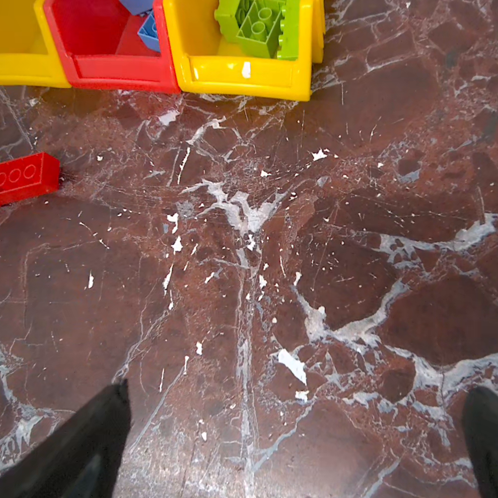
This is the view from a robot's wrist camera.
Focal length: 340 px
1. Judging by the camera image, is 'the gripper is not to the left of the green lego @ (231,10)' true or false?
true
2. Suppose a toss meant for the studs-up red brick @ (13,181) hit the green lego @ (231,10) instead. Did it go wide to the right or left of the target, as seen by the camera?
right
